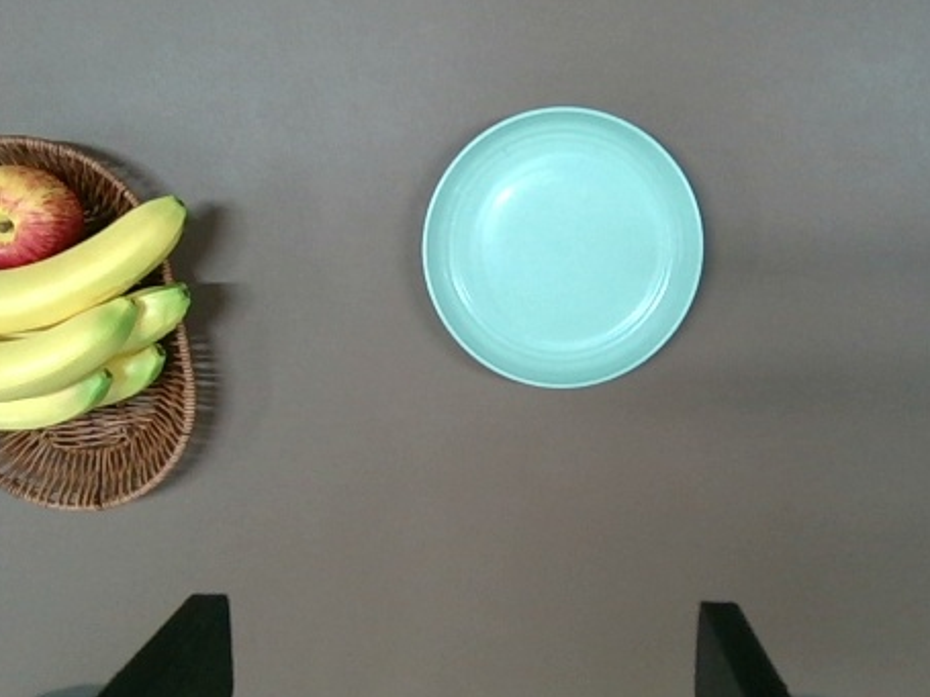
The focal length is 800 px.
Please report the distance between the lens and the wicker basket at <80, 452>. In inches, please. About 24.4 in from the camera.
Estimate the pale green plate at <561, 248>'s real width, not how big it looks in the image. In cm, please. Approximately 20.1 cm.
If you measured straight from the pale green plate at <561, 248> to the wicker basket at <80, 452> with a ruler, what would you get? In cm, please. Looks like 40.9 cm.
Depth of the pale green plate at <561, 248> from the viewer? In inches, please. Around 22.8 in.
